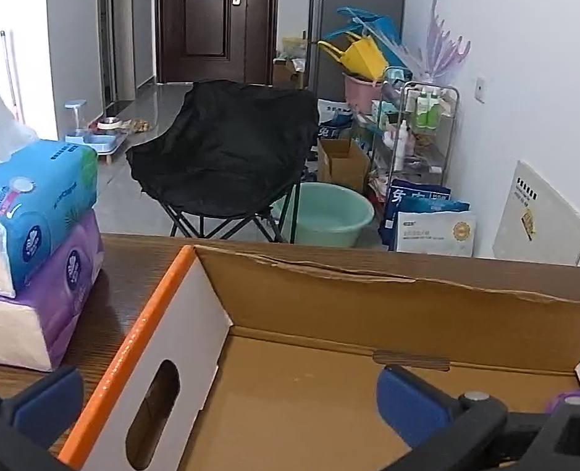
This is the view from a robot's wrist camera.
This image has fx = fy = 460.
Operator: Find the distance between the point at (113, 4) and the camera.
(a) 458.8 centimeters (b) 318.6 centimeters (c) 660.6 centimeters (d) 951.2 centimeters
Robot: b
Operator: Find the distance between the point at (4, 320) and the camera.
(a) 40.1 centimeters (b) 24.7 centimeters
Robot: b
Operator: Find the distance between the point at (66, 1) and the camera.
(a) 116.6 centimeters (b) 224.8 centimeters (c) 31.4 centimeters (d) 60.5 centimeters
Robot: b
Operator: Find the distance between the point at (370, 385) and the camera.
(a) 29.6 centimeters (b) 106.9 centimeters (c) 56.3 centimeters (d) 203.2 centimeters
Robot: a
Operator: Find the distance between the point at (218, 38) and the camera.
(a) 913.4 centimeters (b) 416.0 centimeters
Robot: b
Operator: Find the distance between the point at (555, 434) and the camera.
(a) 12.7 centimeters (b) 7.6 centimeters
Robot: b
